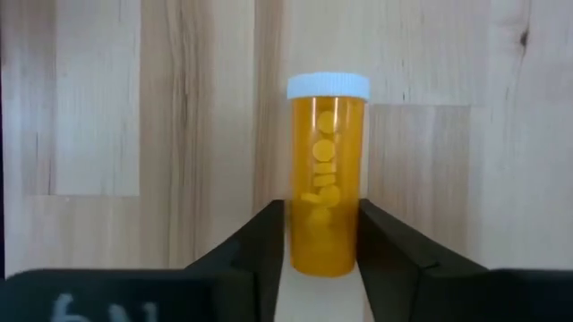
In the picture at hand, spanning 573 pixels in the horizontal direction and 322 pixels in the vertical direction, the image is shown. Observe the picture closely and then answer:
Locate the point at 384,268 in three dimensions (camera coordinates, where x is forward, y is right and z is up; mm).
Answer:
(74, 24, -28)

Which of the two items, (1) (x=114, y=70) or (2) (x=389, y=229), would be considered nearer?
(2) (x=389, y=229)

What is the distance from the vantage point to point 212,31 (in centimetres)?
10.2

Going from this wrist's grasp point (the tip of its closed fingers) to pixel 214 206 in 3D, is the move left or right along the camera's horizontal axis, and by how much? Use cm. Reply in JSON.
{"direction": "left", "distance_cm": 3.8}

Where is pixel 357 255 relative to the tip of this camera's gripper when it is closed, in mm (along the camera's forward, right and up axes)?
(-15, 12, -12)

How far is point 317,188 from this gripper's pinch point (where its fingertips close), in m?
0.021

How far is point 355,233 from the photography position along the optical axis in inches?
3.77

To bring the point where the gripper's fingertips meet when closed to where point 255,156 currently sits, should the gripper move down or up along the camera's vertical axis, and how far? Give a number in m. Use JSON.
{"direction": "up", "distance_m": 0.020}

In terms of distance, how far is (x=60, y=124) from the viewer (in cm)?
10.4

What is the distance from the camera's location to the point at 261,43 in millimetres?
101

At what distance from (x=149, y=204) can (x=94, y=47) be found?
6.0 cm

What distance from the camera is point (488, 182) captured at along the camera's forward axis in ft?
0.336

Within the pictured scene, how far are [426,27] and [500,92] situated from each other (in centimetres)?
3.5

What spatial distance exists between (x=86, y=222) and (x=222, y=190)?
0.173 feet

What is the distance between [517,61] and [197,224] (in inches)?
5.02

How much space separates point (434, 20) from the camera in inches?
3.93

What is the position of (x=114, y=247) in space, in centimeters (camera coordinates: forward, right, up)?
(10.6, -6.6, -3.2)

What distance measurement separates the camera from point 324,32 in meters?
0.101

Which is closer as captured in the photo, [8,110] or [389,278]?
[389,278]

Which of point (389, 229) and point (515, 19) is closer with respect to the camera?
point (389, 229)

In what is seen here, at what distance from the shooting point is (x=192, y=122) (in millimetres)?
103

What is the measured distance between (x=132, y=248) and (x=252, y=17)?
95 millimetres

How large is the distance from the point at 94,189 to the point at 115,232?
0.018m

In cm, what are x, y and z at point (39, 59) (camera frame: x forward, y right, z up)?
(10.3, -9.1, 3.7)

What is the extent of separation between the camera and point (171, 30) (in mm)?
102
